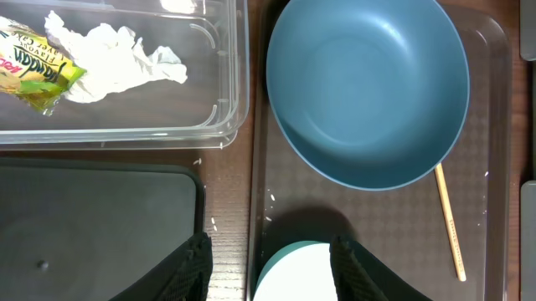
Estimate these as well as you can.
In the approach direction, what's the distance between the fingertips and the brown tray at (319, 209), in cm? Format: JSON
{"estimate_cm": 15.7}
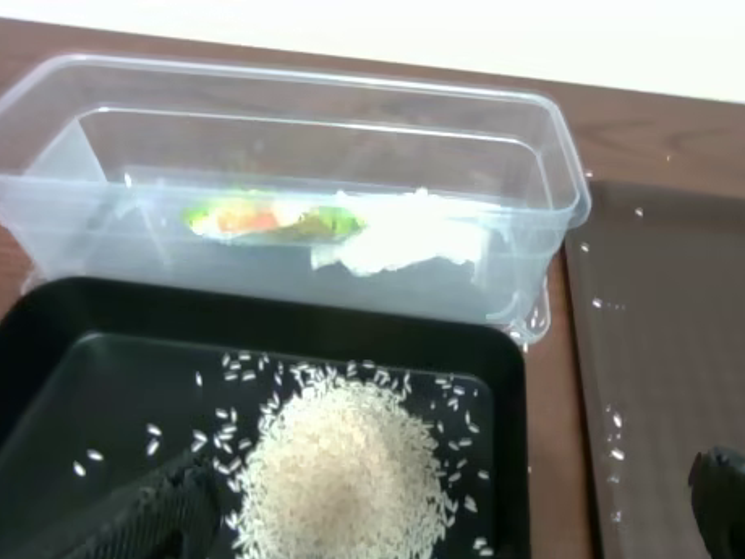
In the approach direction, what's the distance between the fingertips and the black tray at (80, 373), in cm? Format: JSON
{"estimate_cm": 17.2}
